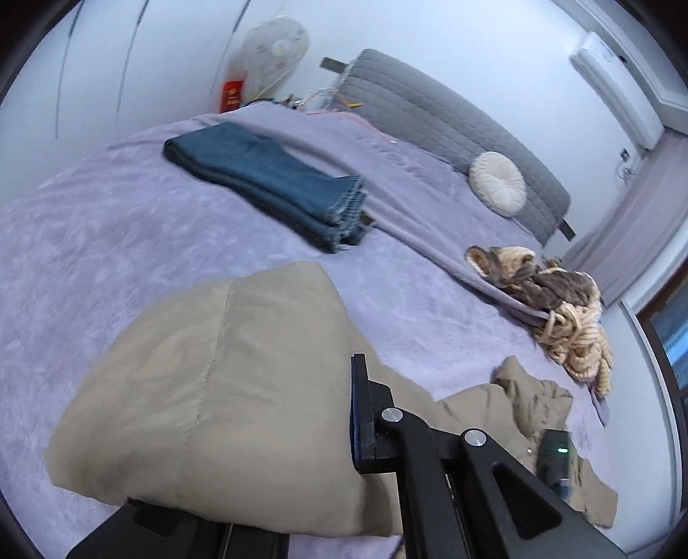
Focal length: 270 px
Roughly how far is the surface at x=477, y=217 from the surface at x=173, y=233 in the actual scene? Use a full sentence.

A straight line from the surface at x=477, y=217 to the surface at x=173, y=233 would be 121.3 centimetres long.

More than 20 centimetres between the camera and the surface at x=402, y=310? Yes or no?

Yes.

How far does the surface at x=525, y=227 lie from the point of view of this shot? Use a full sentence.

From the lens, the surface at x=525, y=227 is about 140.4 centimetres away.

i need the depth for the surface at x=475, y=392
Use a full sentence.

From where the picture was taken, the surface at x=475, y=392 is about 35.4 centimetres away.

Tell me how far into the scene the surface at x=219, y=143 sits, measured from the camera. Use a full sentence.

The depth of the surface at x=219, y=143 is 44.8 centimetres.

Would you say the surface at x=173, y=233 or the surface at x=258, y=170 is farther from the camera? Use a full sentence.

Of the surface at x=173, y=233 and the surface at x=258, y=170, the more remote from the camera is the surface at x=258, y=170.

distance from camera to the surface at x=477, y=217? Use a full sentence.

The surface at x=477, y=217 lies at roughly 111.3 centimetres from the camera.

